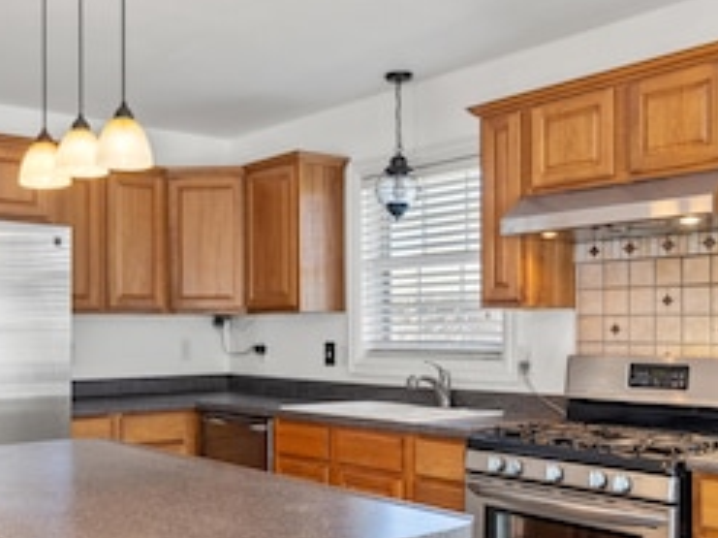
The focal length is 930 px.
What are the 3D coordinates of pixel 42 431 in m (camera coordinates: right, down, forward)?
(-1.41, 0.72, 3.98)

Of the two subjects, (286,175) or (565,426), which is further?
(286,175)

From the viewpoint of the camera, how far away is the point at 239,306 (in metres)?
5.07

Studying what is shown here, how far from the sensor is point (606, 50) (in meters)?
3.78

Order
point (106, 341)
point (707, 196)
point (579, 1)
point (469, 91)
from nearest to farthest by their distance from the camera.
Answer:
point (707, 196)
point (579, 1)
point (469, 91)
point (106, 341)

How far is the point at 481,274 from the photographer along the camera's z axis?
3.90 m

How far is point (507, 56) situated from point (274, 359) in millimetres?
2185

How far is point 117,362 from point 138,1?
2453 millimetres

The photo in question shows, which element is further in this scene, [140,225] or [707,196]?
[140,225]

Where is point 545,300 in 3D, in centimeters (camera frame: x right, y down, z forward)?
(71, 13, 368)

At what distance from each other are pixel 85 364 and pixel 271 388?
1061 mm

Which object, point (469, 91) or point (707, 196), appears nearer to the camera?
point (707, 196)

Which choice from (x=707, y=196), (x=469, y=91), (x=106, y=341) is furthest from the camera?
(x=106, y=341)

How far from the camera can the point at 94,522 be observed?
5.87 feet

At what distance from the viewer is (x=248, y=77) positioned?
438cm

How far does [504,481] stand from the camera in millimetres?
3184

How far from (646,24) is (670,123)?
2.18 ft

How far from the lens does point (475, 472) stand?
3.28 meters

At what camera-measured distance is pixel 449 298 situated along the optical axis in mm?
4411

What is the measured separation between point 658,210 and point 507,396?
1.23 m

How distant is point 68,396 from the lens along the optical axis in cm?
403

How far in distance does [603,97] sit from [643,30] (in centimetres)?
48

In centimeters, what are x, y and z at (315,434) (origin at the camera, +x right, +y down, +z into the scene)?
(-20, 73, 404)
